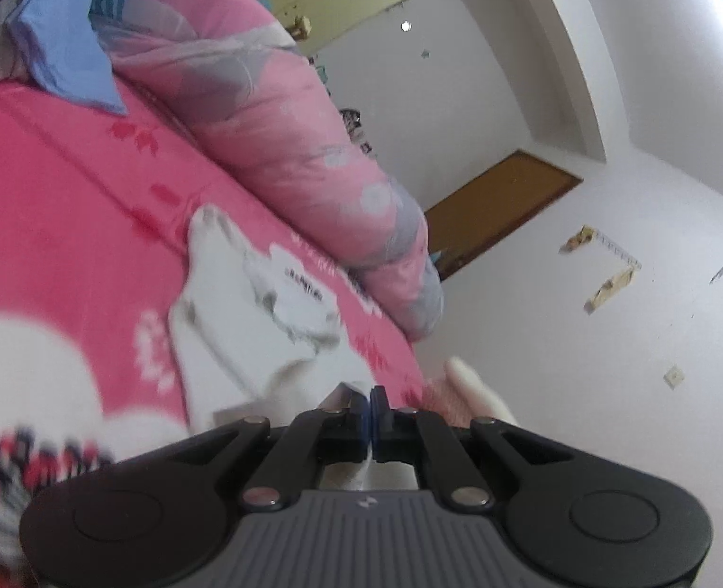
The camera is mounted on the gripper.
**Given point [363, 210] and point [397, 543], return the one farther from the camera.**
Point [363, 210]

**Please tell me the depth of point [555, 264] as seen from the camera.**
182.3 centimeters

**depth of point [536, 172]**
235.9 centimeters

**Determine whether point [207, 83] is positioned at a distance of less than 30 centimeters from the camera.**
No

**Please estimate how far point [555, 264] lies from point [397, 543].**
210.8 centimeters

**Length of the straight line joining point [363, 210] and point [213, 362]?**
59.6 centimeters

